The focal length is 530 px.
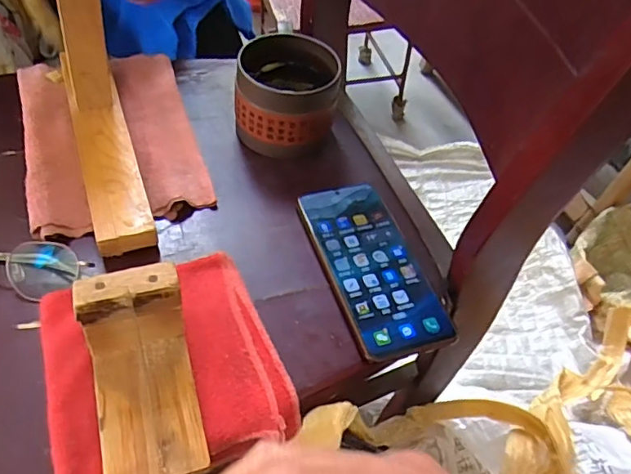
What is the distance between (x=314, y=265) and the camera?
0.44 meters

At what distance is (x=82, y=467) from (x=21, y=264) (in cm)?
16.2

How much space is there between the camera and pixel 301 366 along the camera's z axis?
1.240 ft

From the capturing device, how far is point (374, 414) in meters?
0.73

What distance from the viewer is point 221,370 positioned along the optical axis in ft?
1.19

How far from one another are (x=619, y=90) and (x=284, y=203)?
270 mm

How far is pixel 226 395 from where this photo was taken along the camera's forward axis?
1.169 feet

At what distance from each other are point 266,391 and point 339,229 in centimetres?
15.3

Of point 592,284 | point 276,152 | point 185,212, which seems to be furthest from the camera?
point 592,284

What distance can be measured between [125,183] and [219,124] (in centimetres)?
13.0

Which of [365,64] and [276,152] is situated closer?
[276,152]

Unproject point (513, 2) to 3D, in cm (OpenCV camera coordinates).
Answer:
(13.2, -15.6, 36.4)

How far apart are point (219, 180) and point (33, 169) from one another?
159 mm

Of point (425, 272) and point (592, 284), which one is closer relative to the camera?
point (425, 272)

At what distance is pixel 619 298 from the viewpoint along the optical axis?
0.88m

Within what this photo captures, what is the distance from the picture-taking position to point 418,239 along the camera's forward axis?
1.549 feet

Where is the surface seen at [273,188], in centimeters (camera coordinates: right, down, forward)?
(-3.8, -4.4, 48.5)

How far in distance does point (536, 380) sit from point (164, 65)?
0.70 metres

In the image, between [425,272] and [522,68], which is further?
[425,272]

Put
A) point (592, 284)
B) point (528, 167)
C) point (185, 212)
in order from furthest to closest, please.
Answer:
1. point (592, 284)
2. point (185, 212)
3. point (528, 167)

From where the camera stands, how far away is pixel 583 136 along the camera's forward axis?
0.31m

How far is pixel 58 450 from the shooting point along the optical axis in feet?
1.04

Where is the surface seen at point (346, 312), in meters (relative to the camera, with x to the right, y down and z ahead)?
(0.023, 0.057, 0.407)
